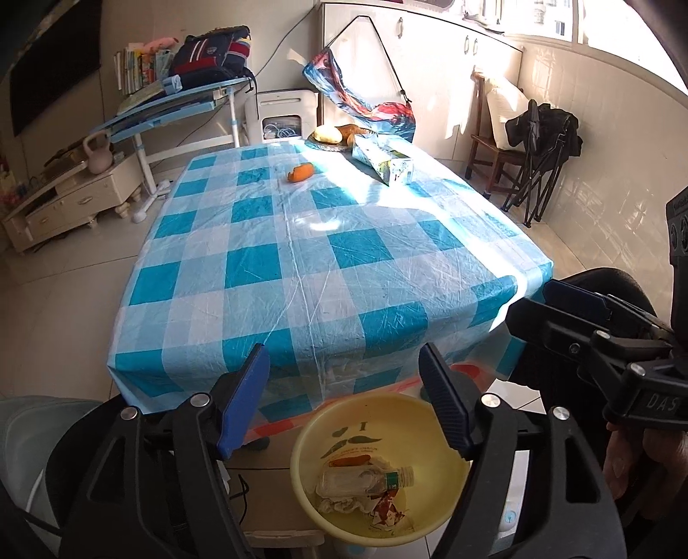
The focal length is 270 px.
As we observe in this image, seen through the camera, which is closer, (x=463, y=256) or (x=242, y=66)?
(x=463, y=256)

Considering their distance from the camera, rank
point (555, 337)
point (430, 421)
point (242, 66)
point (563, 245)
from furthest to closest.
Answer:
point (563, 245), point (242, 66), point (430, 421), point (555, 337)

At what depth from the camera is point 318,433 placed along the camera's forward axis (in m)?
0.307

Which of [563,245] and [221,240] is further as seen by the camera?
[563,245]

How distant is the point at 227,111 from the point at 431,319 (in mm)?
1528

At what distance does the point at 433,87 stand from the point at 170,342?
4.985ft

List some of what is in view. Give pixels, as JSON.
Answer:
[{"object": "trash-filled basin", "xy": [309, 485]}]

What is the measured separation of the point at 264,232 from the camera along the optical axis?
0.908ft

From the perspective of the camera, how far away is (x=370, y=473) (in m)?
0.385

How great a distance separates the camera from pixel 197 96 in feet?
2.564

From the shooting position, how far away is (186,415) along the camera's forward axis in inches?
2.53

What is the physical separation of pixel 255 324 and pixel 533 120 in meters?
1.305

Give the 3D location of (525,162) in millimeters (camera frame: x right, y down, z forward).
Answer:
(940, -603, 1023)

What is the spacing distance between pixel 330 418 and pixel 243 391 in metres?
0.271

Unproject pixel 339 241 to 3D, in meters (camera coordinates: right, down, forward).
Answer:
(-0.003, -0.038, 0.266)

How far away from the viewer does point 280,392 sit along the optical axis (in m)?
0.230

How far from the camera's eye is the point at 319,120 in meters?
1.171

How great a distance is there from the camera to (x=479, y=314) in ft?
0.762
